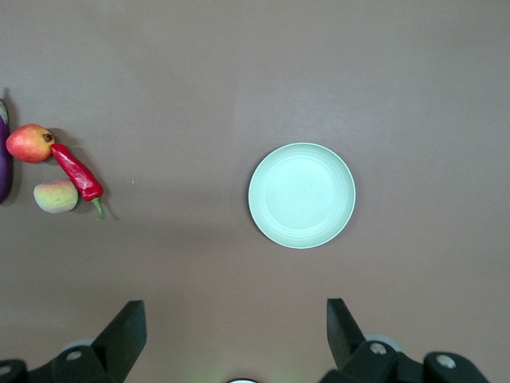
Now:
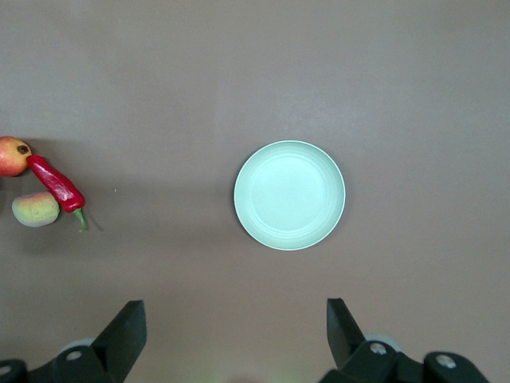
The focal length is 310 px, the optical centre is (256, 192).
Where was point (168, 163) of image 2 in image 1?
[186, 159]
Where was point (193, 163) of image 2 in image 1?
[210, 160]
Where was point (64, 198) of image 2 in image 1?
[83, 186]
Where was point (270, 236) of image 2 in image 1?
[281, 234]
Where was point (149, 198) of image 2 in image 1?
[165, 191]
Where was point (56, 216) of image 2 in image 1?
[74, 204]
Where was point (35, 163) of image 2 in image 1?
[58, 152]
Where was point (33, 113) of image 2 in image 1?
[58, 104]
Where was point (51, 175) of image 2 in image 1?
[73, 164]
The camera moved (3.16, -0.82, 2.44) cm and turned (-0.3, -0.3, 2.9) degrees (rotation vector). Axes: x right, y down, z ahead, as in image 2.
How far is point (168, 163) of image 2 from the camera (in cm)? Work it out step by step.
Match in image 1: (186, 159)
Lens distortion: small
With the camera's turn undone = (186, 159) rotated by (0.3, 0.3, -2.9) degrees = (186, 161)
Disparity in x = 186 - 168 = 18 px
Pixels from centre = 186 - 256 = -70 px
Depth = (focal length · move right - pixels from centre · move ahead) / disparity = (310 · 3.16 - (-70) · 2.44) / 18 = (979.6 - (-170.8)) / 18 = 1150.4 / 18 = 63.9 cm
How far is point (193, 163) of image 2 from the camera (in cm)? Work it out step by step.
Match in image 1: (210, 160)
Lens distortion: small
With the camera's turn undone = (210, 160) rotated by (0.3, 0.3, -2.9) degrees = (210, 161)
Disparity in x = 210 - 193 = 17 px
Pixels from centre = 210 - 256 = -46 px
Depth = (focal length · move right - pixels from centre · move ahead) / disparity = (310 · 3.16 - (-46) · 2.44) / 17 = (979.6 - (-112.24)) / 17 = 1091.84 / 17 = 64.2 cm
